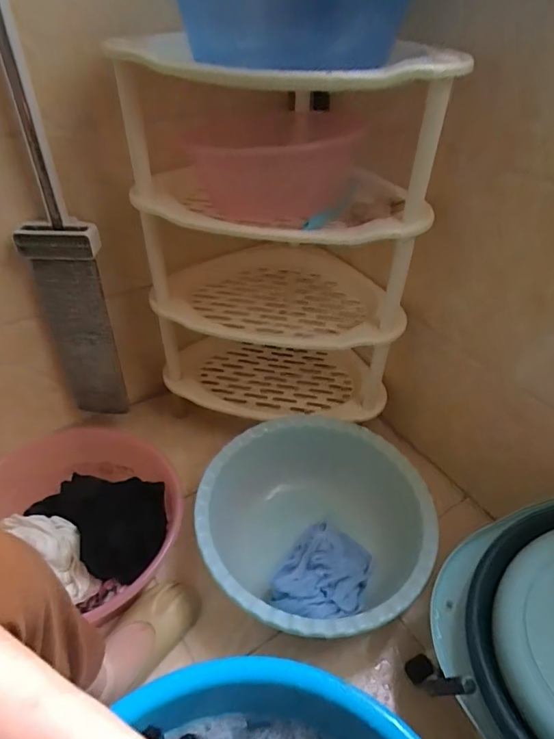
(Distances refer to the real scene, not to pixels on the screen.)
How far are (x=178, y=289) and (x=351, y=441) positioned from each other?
450 millimetres

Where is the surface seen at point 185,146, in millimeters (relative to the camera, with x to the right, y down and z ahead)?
(-139, -337, 706)

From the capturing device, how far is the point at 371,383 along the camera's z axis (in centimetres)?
91.4

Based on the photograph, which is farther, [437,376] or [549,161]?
[437,376]

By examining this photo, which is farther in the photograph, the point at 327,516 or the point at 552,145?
the point at 327,516

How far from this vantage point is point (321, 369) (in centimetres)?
107.8

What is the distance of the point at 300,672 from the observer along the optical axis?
531 millimetres

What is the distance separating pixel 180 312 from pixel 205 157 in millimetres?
263

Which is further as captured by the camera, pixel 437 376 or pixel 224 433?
pixel 224 433

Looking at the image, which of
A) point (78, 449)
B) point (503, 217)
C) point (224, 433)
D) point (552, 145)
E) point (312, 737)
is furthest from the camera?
point (224, 433)

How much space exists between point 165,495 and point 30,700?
1.851 feet

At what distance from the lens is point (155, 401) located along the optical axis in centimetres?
106.8

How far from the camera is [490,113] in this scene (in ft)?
2.037

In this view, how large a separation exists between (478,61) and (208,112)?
1.292 ft

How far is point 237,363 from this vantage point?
3.556ft

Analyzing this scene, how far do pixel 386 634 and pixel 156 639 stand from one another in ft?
1.143

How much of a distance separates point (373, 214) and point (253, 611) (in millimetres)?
584

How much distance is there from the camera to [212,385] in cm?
100.2

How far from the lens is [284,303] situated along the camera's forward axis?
3.000 feet

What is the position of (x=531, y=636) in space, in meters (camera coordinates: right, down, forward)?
(0.296, 0.309, 0.542)

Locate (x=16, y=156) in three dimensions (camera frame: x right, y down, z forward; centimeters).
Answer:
(-37.4, -30.6, 67.0)

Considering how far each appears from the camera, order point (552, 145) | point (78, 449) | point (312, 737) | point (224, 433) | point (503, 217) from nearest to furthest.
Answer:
point (312, 737) < point (552, 145) < point (503, 217) < point (78, 449) < point (224, 433)

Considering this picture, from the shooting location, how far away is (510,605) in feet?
1.857
